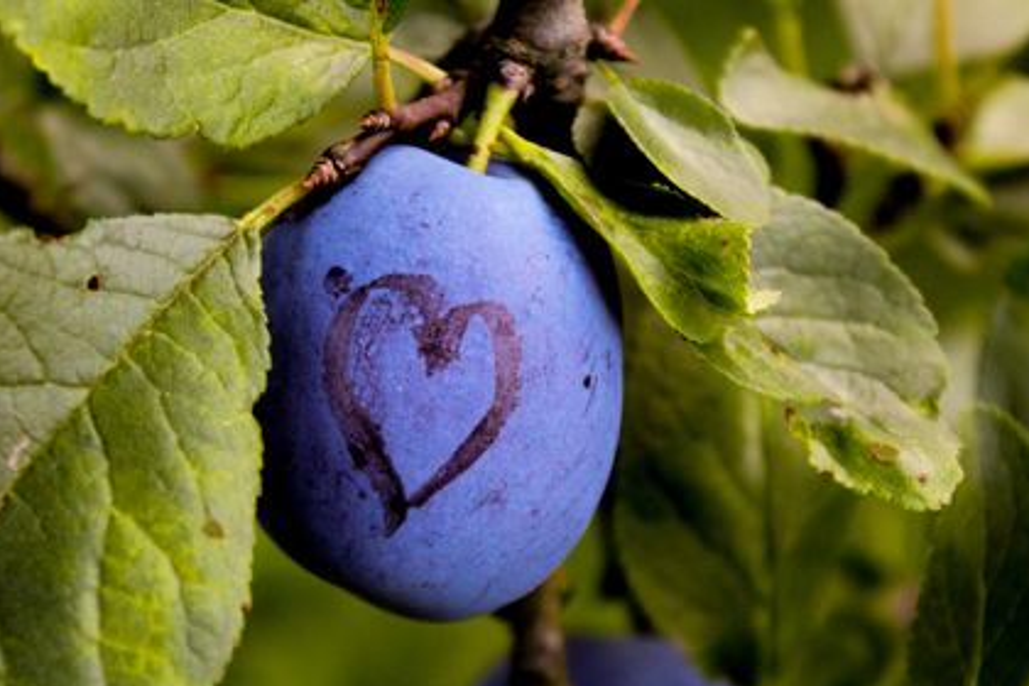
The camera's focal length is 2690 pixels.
is point [300, 439] closer than 10 centimetres to the camera
Answer yes or no. no
Give me the depth of the leaf with pale spot at [846, 356]. Measured from the camera, the leaf with pale spot at [846, 356] is 27.5 centimetres away.
The blue plum at [434, 388] closer than point [878, 18]? Answer yes or no. yes
The leaf with pale spot at [846, 356] is how far from the plum stem at [491, 123]? As the crow flies, the plum stem at [491, 123] to the leaf with pale spot at [846, 356] is 4.6 centimetres.
How far do you reckon point [420, 37] is from the blue plum at [434, 388]? The blue plum at [434, 388] lies at a distance from point [420, 37] of about 6.8 centimetres.
